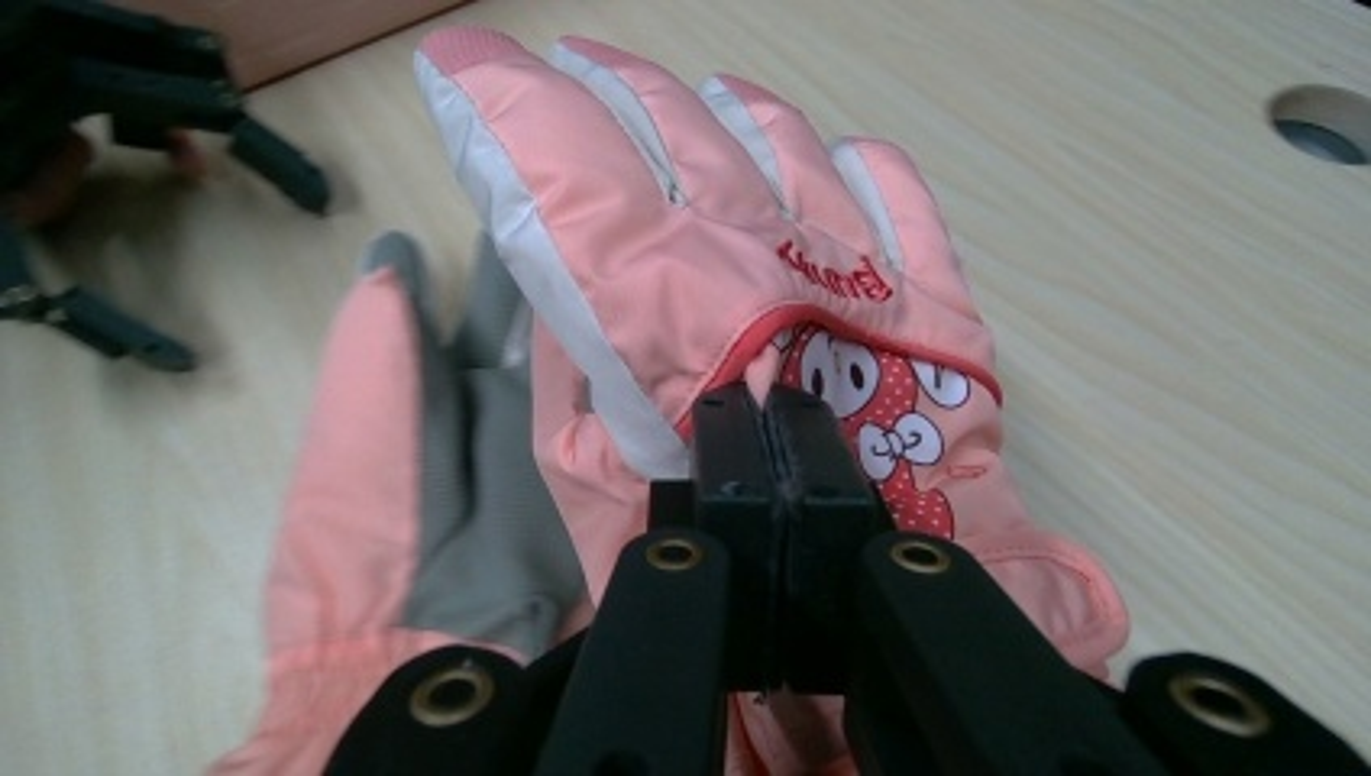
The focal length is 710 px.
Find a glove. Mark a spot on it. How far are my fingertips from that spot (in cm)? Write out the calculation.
Where the fingertips would meet: at (740, 428), depth ≈ 11.2 cm
Glove: at (725, 250), depth ≈ 11.9 cm
Forward = object depth - fingertip depth = 11.9 - 11.2 = 0.7 cm
Right of the fingertips ≈ -0.2 cm
Down from the fingertips ≈ -3.0 cm
Distance = sqrt(forward^2 + right^2 + down^2) = sqrt(0.7^2 + (-0.2)^2 + (-3.0)^2) = 3.1 cm
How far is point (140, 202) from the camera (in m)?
0.306
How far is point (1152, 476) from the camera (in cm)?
21.5
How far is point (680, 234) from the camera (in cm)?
12.0
